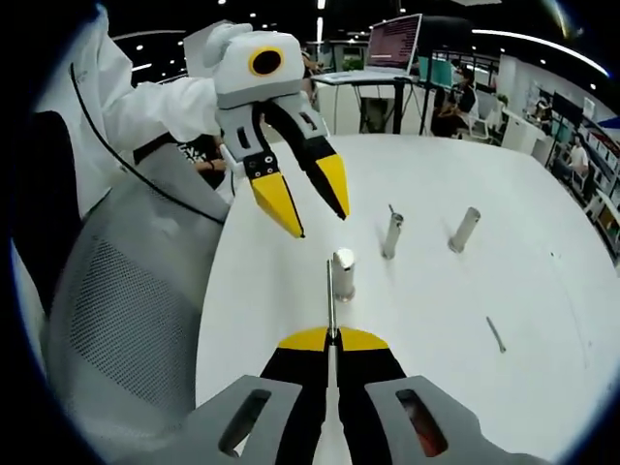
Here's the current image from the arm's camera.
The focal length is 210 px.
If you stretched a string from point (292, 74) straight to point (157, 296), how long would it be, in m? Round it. 0.29 m
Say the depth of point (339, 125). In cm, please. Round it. 172 cm
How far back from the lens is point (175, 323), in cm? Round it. 20 cm
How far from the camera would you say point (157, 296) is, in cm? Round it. 19 cm
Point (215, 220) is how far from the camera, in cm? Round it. 31 cm
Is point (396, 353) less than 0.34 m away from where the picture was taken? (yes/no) Yes
